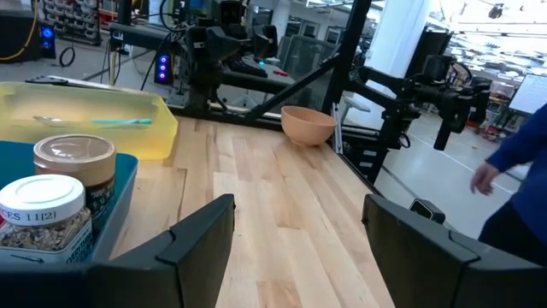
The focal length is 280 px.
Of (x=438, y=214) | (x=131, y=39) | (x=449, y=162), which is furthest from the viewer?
(x=449, y=162)

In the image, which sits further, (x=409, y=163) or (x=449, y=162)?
(x=449, y=162)

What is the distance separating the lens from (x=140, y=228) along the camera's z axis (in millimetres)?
325

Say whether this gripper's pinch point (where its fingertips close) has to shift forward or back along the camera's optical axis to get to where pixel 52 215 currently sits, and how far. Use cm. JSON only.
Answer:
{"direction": "forward", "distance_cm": 6.7}

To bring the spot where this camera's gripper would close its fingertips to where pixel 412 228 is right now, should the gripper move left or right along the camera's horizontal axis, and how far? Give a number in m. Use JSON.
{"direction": "right", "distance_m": 0.027}

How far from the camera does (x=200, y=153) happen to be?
0.546 metres

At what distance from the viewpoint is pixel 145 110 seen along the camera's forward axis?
60.5 centimetres

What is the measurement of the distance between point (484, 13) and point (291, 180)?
510.4 centimetres

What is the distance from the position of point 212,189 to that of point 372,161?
60.4 cm

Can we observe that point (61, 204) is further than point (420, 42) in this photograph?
No

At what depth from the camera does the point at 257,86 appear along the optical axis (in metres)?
1.195

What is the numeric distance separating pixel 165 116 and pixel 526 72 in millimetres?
5075

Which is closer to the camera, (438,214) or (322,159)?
(438,214)

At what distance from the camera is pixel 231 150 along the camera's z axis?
0.593 metres

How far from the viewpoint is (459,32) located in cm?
423.2

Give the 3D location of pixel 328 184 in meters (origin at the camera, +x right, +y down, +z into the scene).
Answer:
(0.105, 0.055, 0.550)

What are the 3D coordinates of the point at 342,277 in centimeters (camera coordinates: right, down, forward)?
(7.9, 14.4, 32.7)

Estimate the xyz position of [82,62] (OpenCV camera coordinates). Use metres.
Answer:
(-2.762, -1.349, 3.913)

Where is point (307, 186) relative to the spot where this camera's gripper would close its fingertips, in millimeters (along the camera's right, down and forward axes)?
(48, 38, 409)

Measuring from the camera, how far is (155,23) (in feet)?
4.154

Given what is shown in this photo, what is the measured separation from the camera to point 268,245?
1.147 ft

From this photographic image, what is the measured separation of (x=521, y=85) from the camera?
3865mm

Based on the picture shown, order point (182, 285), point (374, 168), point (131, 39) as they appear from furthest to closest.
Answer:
point (131, 39) > point (374, 168) > point (182, 285)

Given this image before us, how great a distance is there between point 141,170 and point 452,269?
455 millimetres

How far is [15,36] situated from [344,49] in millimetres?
4461

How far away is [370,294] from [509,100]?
196.55 inches

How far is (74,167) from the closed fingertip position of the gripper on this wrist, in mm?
203
